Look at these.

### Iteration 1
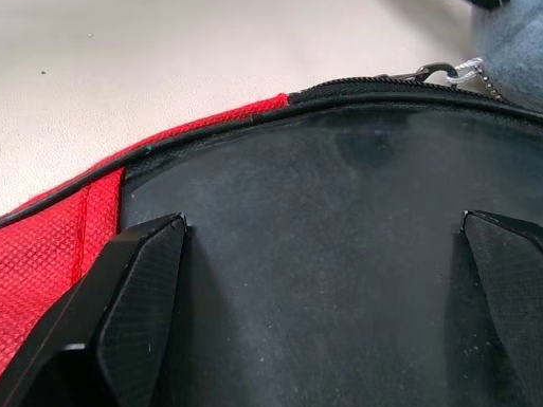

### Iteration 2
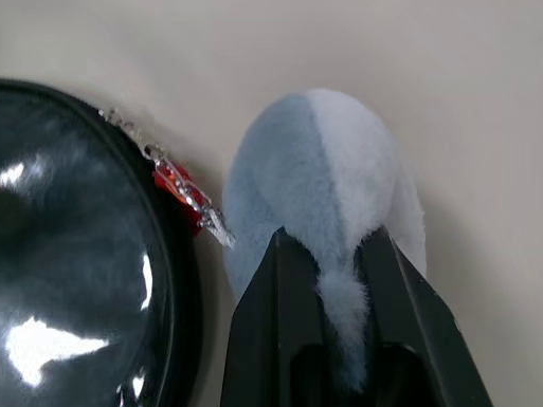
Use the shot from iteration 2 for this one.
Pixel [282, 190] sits 8.5 cm from the camera.
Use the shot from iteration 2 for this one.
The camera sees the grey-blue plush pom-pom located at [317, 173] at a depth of 7.9 cm.

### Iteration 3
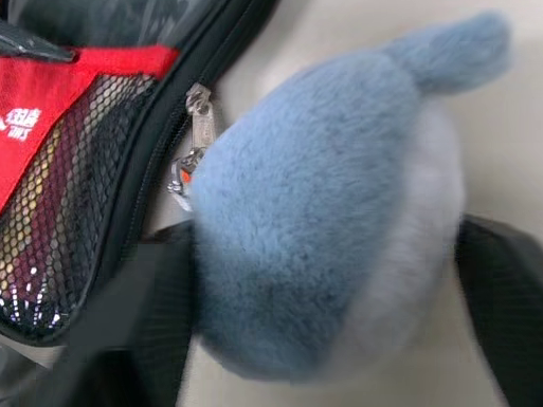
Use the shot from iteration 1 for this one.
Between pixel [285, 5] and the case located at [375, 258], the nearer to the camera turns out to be the case located at [375, 258].
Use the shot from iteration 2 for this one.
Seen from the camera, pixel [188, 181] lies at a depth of 14.0 cm.
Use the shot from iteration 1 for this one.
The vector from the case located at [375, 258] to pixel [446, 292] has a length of 1.8 cm.
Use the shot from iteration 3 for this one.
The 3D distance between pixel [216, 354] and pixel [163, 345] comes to 1.9 cm.
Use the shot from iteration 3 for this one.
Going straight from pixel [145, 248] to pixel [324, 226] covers 3.4 cm.
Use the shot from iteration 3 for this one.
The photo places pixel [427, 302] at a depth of 8.3 cm.
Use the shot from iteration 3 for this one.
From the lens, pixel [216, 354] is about 8.6 cm away.
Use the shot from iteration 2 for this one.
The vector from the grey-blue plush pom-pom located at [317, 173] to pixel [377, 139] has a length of 1.8 cm.
